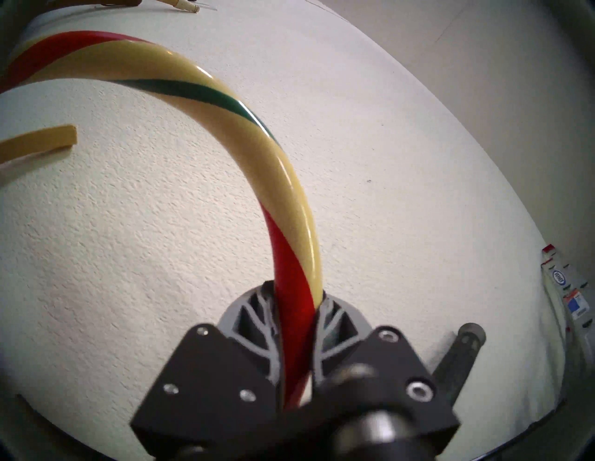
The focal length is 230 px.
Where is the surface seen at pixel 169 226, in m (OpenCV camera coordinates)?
(-0.110, 0.001, 0.192)

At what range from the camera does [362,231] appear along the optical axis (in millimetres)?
308

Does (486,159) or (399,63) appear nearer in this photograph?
(486,159)

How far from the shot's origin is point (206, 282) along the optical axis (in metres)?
0.183

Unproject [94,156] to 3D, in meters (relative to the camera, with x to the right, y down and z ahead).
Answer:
(-0.193, -0.067, 0.188)

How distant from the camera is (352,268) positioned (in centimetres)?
26.4

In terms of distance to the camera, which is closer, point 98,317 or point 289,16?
point 98,317

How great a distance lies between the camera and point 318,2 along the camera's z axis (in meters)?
1.991

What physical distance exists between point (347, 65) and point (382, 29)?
1.748 m

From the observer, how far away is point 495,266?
0.471m

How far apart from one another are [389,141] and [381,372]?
22.58 inches

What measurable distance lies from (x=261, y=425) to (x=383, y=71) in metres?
1.403

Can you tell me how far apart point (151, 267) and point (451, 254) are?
0.465 meters

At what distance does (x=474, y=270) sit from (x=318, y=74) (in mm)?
599

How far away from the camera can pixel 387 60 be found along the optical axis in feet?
4.737

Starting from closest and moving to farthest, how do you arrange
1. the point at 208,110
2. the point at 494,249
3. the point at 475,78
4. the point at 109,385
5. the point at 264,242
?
1. the point at 208,110
2. the point at 109,385
3. the point at 264,242
4. the point at 494,249
5. the point at 475,78

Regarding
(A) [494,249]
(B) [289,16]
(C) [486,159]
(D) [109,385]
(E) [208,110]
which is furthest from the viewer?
(C) [486,159]

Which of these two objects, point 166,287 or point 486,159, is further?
point 486,159

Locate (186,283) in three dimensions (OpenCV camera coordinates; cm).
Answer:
(-8.7, 4.6, 17.5)

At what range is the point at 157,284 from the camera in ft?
0.539

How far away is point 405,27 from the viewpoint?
1.687m

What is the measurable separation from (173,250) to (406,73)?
6.651 feet

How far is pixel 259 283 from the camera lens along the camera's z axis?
0.669 feet
